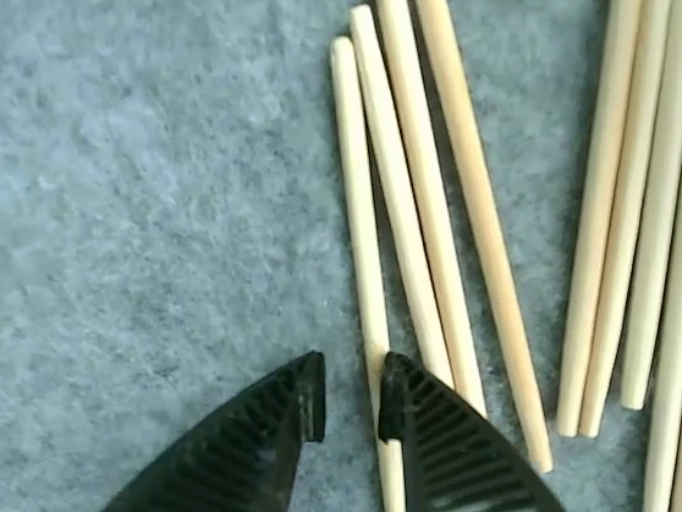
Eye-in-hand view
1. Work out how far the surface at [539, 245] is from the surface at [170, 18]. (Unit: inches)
I'd say 3.7 in.
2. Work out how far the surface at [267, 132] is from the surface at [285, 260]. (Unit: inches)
I'd say 1.1 in.
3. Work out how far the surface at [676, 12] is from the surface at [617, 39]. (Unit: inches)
I'd say 0.5 in.
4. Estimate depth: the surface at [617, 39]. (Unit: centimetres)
It's about 11.1 cm away.
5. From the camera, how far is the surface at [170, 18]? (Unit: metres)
Roughly 0.118 m from the viewpoint.
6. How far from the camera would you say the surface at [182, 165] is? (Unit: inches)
Maybe 4.8 in.
